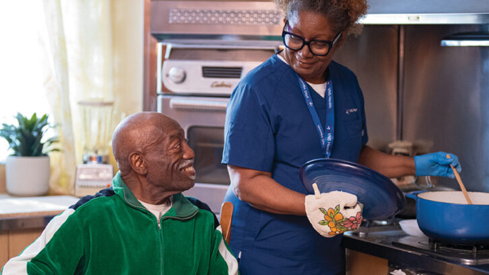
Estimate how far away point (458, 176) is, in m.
2.010
